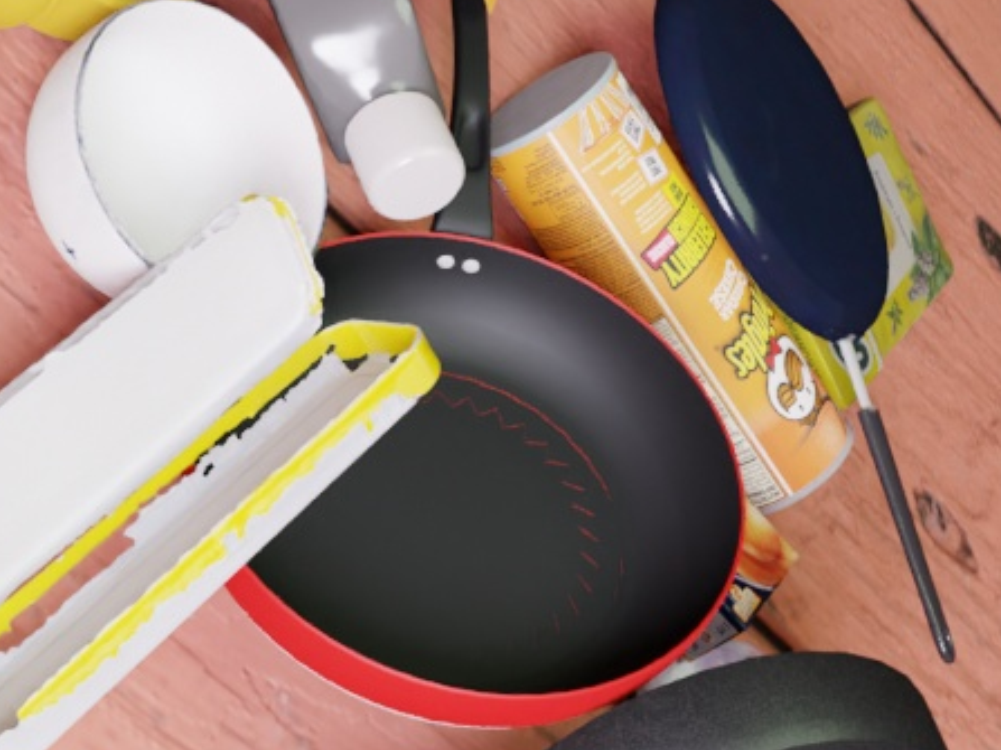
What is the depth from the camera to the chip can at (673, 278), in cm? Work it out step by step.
Edge pixels: (530, 83), (805, 496)
Physical size across the line of sight: about 22.7 cm
Apparent size = sqrt((805 - 530)^2 + (496 - 83)^2) = 496 px
Focal length: about 2050 px
Distance from the camera = focal length * physical size / apparent size = 2050 * 22.7 / 496 = 93.8 cm
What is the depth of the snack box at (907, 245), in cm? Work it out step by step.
Edge pixels: (903, 148), (836, 403)
Physical size across the line of sight: about 14.1 cm
Apparent size = sqrt((903 - 836)^2 + (403 - 148)^2) = 264 px
Distance from the camera = focal length * physical size / apparent size = 2050 * 14.1 / 264 = 109.5 cm
